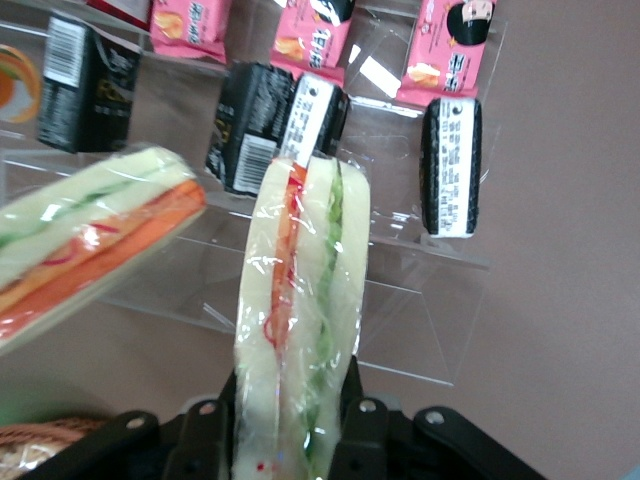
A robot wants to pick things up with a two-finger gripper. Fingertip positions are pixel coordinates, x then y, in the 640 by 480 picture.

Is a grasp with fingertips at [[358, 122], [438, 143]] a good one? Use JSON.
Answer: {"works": false, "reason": "finger_hits_object"}

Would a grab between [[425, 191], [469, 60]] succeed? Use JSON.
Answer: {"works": false, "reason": "finger_hits_object"}

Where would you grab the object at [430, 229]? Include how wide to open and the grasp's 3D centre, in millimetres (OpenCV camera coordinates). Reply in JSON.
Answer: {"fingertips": [[396, 174], [487, 189]], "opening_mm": 57, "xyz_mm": [73, -36, 238]}

